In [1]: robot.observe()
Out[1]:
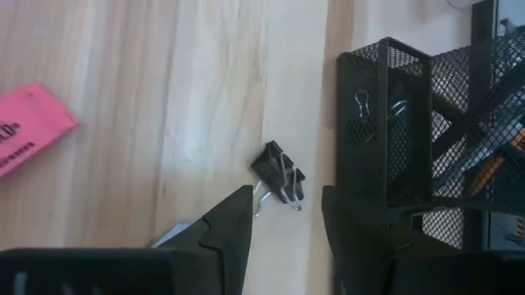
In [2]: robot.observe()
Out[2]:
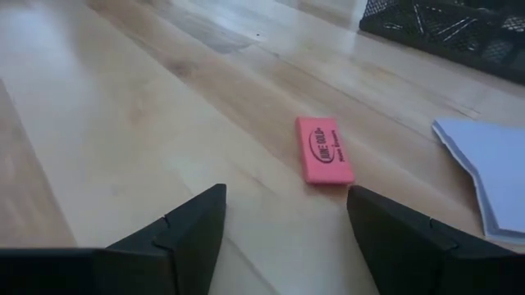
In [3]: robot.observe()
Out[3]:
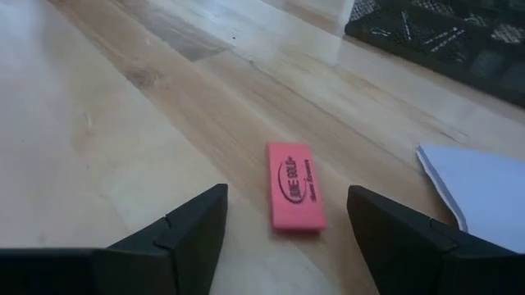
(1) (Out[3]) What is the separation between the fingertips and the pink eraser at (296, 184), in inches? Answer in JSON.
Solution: {"estimate_in": 0.6}
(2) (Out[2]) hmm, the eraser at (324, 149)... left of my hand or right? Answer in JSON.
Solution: {"estimate": "right"}
